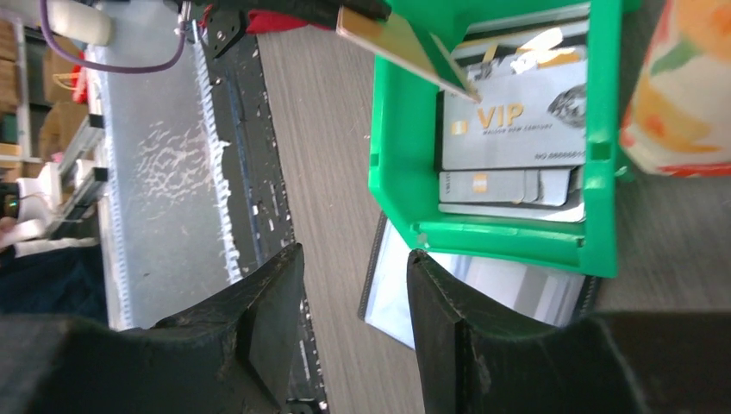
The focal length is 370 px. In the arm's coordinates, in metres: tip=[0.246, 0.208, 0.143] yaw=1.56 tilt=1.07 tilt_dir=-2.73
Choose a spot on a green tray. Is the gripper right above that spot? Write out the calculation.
Green tray: pixel (571, 246)
Spot straight below the gripper: (453, 247)
Error right in the image ≈ 0.066 m
Error up in the image ≈ 0.002 m
Image right, in the arm's axes = (cos(yaw), sin(yaw)) = (cos(1.56), sin(1.56)) = (0.011, 1.000)
Image up, in the arm's axes = (-sin(yaw), cos(yaw)) = (-1.000, 0.011)
Move = error right × image right + error up × image up = 0.066 × (0.011, 1.000) + 0.002 × (-1.000, 0.011) = (-0.001, 0.066) m
Target = tip + move = (0.246, 0.208) + (-0.001, 0.066) = (0.245, 0.274) m
Distance to move = √((-0.001)² + 0.066²) = 0.066 m
Lined up (within 0.02 m)? 0.066 ≥ 0.02, so no
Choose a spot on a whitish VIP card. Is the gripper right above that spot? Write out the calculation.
Whitish VIP card: pixel (521, 129)
Spot straight below the gripper: (453, 247)
Error right in the image ≈ 0.041 m
Error up in the image ≈ 0.067 m
Image right, in the arm's axes = (cos(yaw), sin(yaw)) = (cos(1.56), sin(1.56)) = (0.011, 1.000)
Image up, in the arm's axes = (-sin(yaw), cos(yaw)) = (-1.000, 0.011)
Move = error right × image right + error up × image up = 0.041 × (0.011, 1.000) + 0.067 × (-1.000, 0.011) = (-0.067, 0.042) m
Target = tip + move = (0.246, 0.208) + (-0.067, 0.042) = (0.179, 0.250) m
Distance to move = √((-0.067)² + 0.042²) = 0.079 m
Lined up (within 0.02 m)? 0.079 ≥ 0.02, so no
